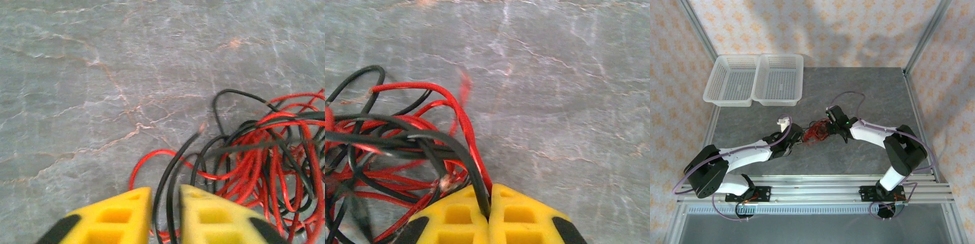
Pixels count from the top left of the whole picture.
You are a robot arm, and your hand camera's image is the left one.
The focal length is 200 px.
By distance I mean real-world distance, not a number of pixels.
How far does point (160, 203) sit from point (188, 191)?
0.269 feet

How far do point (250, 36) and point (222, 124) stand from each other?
0.125 m

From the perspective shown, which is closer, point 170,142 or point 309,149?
point 309,149

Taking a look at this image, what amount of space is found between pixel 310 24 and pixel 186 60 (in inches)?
8.81

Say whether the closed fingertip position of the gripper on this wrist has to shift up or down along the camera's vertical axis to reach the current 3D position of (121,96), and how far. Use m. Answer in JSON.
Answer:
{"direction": "up", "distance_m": 0.057}

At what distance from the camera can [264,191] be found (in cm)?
15.0

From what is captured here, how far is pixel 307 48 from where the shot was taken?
0.887ft

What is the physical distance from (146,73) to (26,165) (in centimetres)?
11.8

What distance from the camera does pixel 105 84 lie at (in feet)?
0.549

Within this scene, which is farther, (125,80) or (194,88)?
(194,88)

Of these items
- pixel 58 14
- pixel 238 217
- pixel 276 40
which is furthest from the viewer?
pixel 276 40

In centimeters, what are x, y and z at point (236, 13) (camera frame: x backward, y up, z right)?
(-24.3, 13.3, 9.4)

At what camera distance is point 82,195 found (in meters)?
0.141

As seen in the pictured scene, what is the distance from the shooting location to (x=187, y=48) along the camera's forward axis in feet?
0.672

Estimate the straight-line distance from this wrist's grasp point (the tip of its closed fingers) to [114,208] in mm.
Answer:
28

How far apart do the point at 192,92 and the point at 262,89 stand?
90 millimetres

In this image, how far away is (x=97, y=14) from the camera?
182mm

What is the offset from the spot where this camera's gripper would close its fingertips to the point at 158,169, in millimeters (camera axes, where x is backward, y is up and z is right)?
(-69, -3, -3)

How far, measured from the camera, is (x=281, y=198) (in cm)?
18.7

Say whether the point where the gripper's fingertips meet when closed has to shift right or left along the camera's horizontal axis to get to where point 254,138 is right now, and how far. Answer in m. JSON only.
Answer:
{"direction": "right", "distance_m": 0.073}

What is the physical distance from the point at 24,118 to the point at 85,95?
4.5 centimetres

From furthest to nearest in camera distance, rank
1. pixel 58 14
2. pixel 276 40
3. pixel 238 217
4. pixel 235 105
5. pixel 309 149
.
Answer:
pixel 276 40, pixel 235 105, pixel 58 14, pixel 309 149, pixel 238 217

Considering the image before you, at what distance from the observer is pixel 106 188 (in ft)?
0.482

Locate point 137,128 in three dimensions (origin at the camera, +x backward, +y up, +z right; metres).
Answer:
(-0.166, -0.005, -0.019)

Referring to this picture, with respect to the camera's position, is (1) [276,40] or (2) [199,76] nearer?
(2) [199,76]

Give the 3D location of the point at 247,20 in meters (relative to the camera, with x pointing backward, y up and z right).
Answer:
(-0.246, 0.127, 0.108)

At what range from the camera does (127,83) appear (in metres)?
0.174
